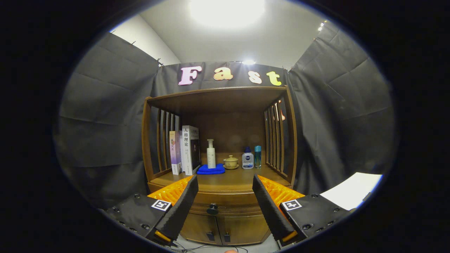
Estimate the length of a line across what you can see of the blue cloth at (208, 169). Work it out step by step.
Real span ≈ 12.8 cm
Edge pixels: (197, 170), (224, 168)
Span in pixels = √((224 - 197)² + (170 - 168)²) = 27 px
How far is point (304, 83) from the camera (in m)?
1.016
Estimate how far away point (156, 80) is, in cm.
113.2
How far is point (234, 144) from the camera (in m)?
0.682
